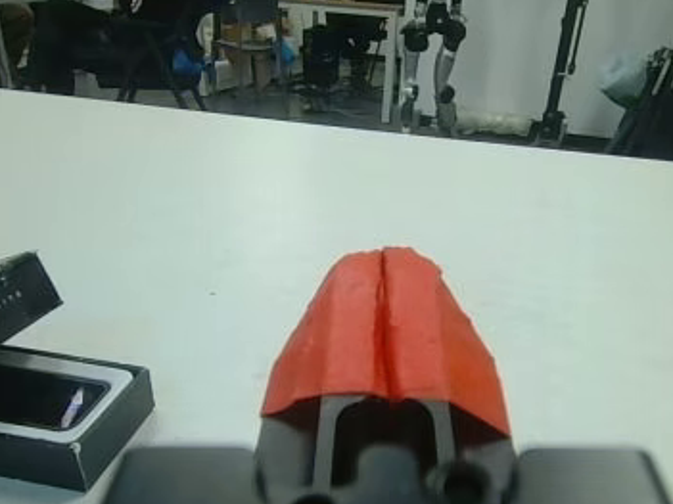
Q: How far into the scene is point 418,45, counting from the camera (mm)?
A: 3107mm
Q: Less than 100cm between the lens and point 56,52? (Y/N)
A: N
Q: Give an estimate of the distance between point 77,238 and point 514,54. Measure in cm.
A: 324.5cm
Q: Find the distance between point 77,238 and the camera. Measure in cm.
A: 40.8cm
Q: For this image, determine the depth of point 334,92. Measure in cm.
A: 384.6cm
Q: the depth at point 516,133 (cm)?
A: 336.7cm
